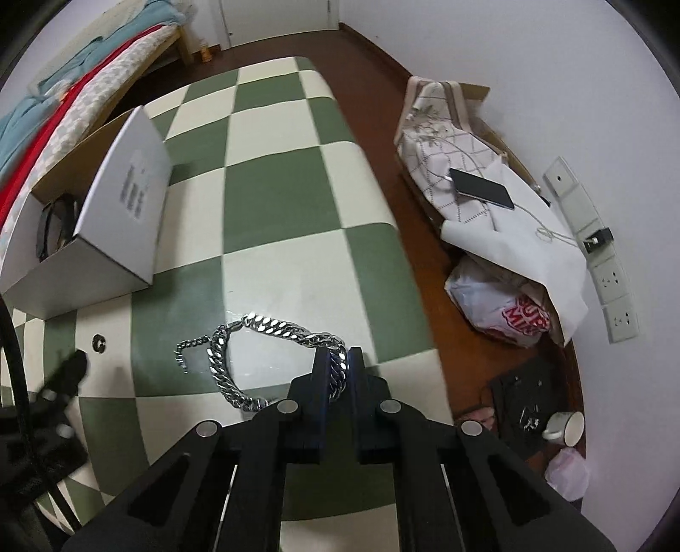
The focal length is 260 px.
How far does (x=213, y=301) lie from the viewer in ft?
0.461

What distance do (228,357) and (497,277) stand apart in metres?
0.507

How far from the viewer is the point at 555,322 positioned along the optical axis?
0.366m

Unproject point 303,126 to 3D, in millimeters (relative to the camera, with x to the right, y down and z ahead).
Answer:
(-30, -138, 190)

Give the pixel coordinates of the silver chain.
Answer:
(272, 328)

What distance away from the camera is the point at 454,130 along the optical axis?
535 millimetres

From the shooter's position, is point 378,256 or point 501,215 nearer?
point 378,256

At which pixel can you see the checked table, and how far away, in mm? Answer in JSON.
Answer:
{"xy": [272, 204], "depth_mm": 162}

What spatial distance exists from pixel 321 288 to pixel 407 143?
520mm

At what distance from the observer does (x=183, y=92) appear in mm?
236

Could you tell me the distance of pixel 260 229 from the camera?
15.6 cm

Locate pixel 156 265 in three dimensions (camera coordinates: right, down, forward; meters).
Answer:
(-0.125, -0.016, 0.148)

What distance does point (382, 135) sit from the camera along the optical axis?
2.682 feet

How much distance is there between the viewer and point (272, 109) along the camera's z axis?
0.202 metres

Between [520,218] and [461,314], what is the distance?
0.899 ft

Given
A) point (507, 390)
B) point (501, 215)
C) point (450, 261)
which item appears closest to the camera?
point (501, 215)

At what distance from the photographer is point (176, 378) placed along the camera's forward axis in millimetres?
125

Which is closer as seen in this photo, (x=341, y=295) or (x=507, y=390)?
(x=341, y=295)

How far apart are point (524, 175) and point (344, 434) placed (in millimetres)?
714
